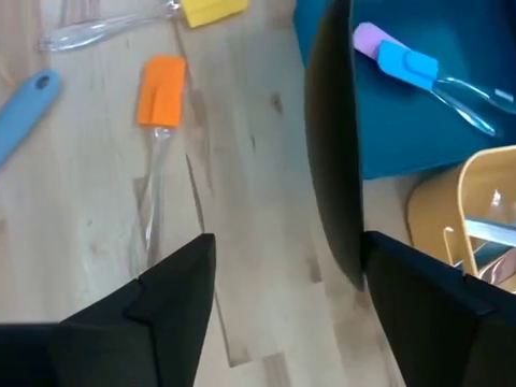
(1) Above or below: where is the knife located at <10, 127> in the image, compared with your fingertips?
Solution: In the image, the knife located at <10, 127> is above the fingertips.
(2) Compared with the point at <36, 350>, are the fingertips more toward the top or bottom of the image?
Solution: The fingertips are closer to the top edge than the point at <36, 350>.
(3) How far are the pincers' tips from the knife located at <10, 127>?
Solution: The gap is 24.1 cm.
